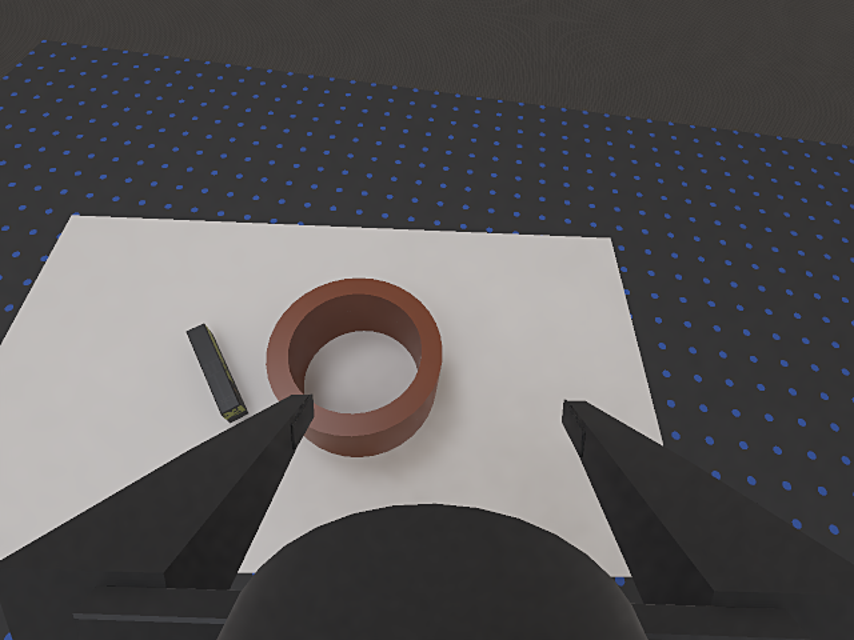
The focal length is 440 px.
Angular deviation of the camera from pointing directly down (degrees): 30 deg
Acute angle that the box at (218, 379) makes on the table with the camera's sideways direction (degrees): 58 deg
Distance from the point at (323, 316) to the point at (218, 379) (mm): 74 millimeters
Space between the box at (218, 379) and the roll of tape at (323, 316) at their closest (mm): 23 millimeters
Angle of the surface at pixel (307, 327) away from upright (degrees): 0 deg
